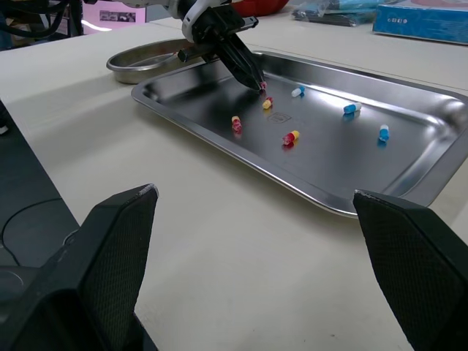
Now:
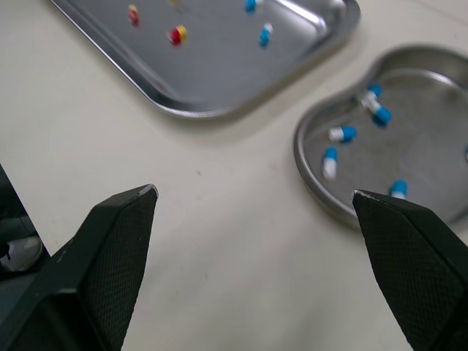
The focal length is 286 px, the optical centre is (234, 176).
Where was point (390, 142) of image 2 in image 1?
out of view
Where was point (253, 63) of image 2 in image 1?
[382, 161]
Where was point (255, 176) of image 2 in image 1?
hidden
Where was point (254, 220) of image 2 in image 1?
out of view
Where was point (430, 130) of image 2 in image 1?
out of view
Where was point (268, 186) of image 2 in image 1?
out of view
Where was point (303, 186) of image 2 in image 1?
out of view
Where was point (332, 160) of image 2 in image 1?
out of view
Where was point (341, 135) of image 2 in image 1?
out of view
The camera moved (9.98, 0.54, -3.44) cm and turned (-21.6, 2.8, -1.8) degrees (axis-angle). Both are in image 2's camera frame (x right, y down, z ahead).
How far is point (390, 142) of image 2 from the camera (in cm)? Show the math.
Match in image 1: out of view, so can't triangulate
Depth: about 21.0 cm
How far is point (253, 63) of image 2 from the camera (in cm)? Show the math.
Match in image 1: (382, 161)
Lens distortion: small
With the camera's turn undone = (382, 161) rotated by (21.6, -2.8, 1.8) degrees = (380, 52)
Disparity in x = 380 - 253 = 127 px
Pixels from centre = 380 - 234 = 146 px
Depth = (focal length * move right - pixels from centre * move ahead) / disparity = (286 * 9.98 - 146 * (-3.44)) / 127 = (2854.28 - (-502.24)) / 127 = 3356.52 / 127 = 26.4 cm
